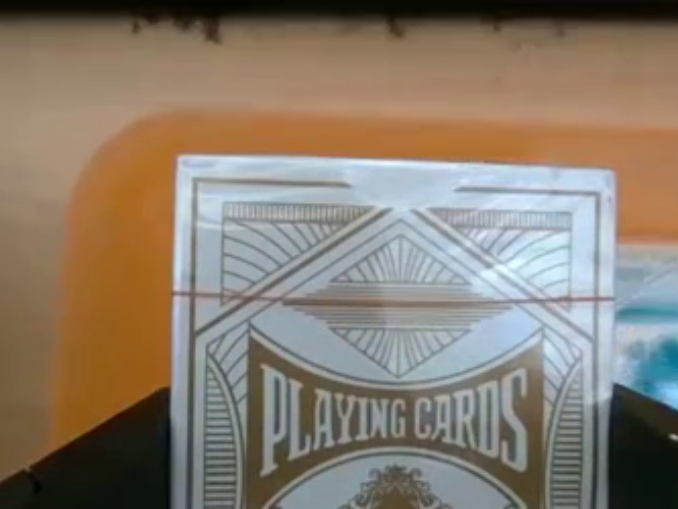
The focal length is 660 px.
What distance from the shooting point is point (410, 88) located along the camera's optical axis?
17.4 centimetres

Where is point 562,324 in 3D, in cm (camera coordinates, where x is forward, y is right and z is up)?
(9.3, 3.1, -1.0)

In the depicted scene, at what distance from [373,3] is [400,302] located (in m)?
0.11

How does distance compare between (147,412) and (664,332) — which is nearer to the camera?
(147,412)

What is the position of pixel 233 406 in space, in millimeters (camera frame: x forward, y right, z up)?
(88, -14, -21)

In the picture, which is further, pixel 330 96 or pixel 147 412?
pixel 330 96

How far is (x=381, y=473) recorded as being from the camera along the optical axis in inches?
3.47

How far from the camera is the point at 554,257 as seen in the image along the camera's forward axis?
3.69 inches

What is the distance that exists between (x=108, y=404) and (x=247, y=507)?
94mm

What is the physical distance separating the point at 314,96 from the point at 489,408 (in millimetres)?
112

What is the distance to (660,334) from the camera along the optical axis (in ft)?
0.46

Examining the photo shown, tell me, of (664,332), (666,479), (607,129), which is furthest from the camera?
(607,129)

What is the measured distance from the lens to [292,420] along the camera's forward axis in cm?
8.8

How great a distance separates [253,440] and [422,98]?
11.2 centimetres

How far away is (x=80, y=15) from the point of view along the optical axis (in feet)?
0.63

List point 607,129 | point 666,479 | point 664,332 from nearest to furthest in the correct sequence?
point 666,479, point 664,332, point 607,129

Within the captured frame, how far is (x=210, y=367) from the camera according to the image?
0.289 ft

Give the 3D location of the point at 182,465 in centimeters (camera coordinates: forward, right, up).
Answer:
(8.6, -2.1, -2.8)

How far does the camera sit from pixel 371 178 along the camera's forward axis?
9.3cm

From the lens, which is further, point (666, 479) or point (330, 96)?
point (330, 96)

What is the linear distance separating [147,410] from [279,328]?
0.88 inches

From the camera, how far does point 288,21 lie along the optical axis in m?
0.18
